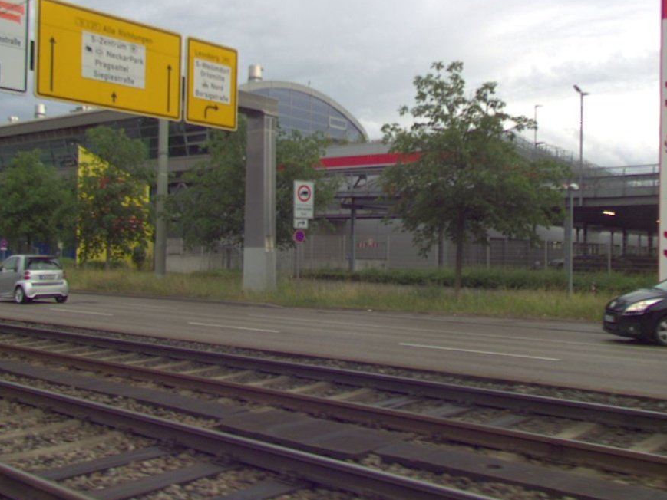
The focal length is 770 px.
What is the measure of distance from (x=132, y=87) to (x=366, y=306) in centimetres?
970

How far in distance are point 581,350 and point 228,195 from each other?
21475mm

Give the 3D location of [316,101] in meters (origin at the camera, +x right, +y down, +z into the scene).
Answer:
(-1.66, -14.01, 74.03)

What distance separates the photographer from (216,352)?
11.3 m

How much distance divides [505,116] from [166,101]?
10803 mm

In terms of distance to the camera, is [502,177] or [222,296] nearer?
[502,177]

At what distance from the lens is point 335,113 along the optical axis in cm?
7628

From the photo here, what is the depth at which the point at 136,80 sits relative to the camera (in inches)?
911

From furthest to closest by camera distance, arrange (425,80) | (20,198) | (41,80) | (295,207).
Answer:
(20,198) > (295,207) > (425,80) > (41,80)

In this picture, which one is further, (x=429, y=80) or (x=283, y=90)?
(x=283, y=90)

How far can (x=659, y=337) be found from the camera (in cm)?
1463

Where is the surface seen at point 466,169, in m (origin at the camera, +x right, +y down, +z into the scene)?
(4.60, -2.73, 26.64)

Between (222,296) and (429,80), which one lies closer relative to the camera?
(429,80)

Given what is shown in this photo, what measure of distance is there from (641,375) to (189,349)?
21.0 feet

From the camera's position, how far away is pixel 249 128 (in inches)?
1246

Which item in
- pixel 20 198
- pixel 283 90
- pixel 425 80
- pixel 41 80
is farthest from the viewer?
pixel 283 90

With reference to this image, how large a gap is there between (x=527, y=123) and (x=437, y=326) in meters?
9.53

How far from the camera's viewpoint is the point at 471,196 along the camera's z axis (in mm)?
24463

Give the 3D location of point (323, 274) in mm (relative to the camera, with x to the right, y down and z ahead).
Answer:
(-541, 1241, 41242)

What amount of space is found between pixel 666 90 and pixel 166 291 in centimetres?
1887

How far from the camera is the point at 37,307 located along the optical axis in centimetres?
2325

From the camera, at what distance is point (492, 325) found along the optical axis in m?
19.7

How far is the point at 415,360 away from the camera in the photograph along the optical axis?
11.2m
